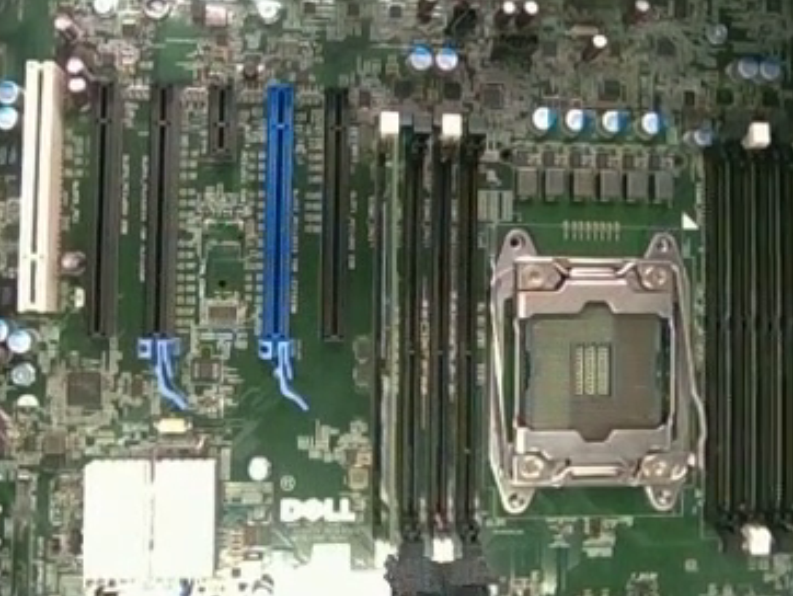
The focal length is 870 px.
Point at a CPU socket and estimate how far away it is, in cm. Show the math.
Pixel: (596, 406)
Edge pixels: (596, 259), (596, 485)
Size in pixels = 485 − 259 = 226 px
True size ≈ 8.3 cm
Depth = focal length × true size ÷ size in pixels = 870 × 8.3 ÷ 226 = 32.0 cm
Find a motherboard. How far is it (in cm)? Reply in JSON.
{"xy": [351, 274], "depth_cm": 31.4}
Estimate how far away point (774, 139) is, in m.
0.318
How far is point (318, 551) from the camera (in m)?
0.309
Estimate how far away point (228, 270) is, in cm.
31.1
